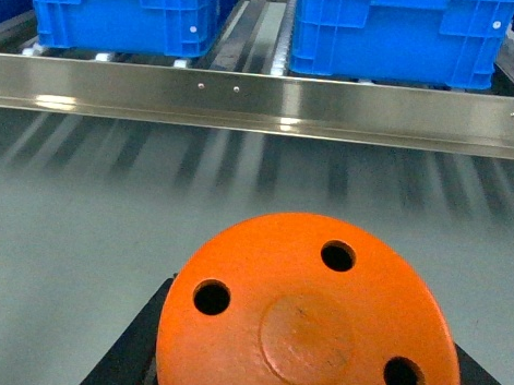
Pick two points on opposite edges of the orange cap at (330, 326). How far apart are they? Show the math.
Actual size: about 4.6 cm
Edge pixels: (159, 326), (446, 326)
Apparent size = 446 - 159 = 287 px
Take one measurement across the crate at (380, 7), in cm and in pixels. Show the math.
Actual size: about 29.9 cm
Edge pixels: (298, 0), (510, 19)
Apparent size = sqrt((510 - 298)^2 + (19 - 0)^2) = 213 px
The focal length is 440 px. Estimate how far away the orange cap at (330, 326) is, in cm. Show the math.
Depth = focal length * actual size / apparent size = 440 * 4.6 / 287 = 7.1 cm
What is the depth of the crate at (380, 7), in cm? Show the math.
Depth = focal length * actual size / apparent size = 440 * 29.9 / 213 = 61.8 cm
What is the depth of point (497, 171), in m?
1.04
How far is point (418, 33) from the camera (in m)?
0.64
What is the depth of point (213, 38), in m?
0.83
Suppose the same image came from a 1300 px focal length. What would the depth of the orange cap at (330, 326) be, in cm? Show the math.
Depth = focal length * actual size / apparent size = 1300 * 4.6 / 287 = 20.8 cm
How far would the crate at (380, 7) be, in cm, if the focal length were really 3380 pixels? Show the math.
Depth = focal length * actual size / apparent size = 3380 * 29.9 / 213 = 474.5 cm
